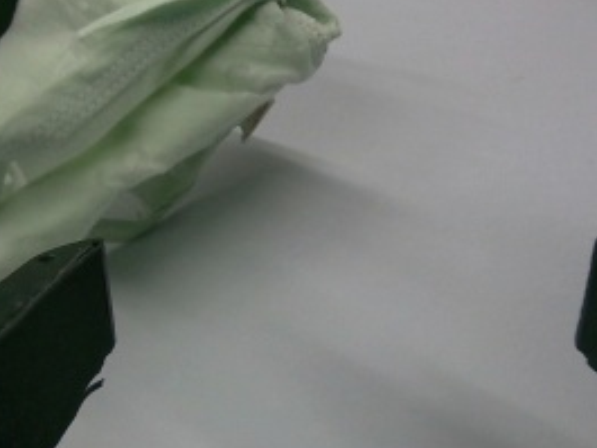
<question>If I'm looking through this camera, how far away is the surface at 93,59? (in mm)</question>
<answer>121 mm</answer>
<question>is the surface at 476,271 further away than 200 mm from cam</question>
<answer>no</answer>
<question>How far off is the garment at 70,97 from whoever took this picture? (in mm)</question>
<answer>124 mm</answer>
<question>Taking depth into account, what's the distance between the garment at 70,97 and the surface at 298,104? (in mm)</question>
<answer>124 mm</answer>
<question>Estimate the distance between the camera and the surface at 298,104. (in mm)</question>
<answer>231 mm</answer>
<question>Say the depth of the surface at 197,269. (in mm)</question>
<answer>173 mm</answer>
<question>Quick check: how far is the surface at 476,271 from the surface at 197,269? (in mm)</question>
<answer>93 mm</answer>
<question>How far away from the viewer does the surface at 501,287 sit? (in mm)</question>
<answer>148 mm</answer>
